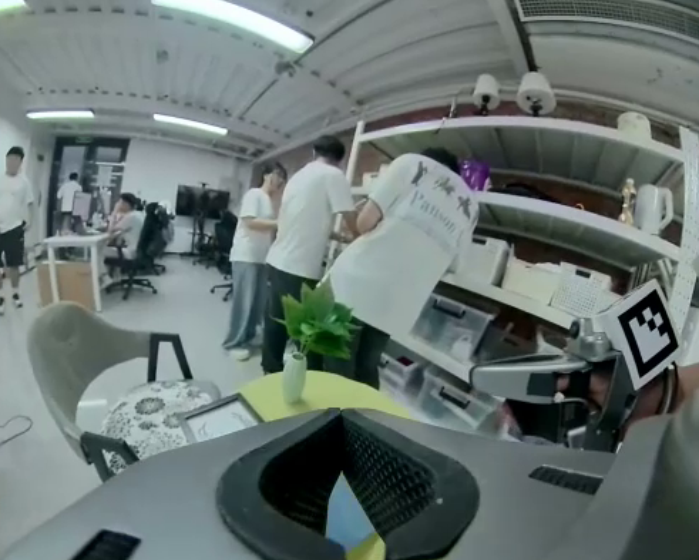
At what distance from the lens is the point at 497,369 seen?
0.161 metres

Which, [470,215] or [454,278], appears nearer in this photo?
[470,215]

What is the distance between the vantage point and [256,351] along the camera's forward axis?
1681mm

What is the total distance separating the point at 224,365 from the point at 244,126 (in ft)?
13.760

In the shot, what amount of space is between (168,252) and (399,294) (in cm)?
534.4

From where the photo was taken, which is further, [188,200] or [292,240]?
[188,200]

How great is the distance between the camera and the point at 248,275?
4.849 ft

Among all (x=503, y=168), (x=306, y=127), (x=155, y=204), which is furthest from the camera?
(x=306, y=127)

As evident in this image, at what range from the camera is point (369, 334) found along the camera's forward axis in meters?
0.866

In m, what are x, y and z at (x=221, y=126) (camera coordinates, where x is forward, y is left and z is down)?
(3.079, 2.217, -2.822)

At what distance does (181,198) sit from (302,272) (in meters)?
4.770

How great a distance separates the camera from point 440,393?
104.8 centimetres

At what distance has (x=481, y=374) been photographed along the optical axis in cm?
17.4

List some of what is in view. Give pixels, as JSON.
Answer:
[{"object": "notebook", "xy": [348, 512]}]

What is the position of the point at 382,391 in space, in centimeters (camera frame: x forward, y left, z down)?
(129.3, -22.3, 72.5)

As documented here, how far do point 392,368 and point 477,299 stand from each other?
0.634 m

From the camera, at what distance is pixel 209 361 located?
4.534 feet

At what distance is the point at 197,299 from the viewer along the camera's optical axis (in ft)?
7.775
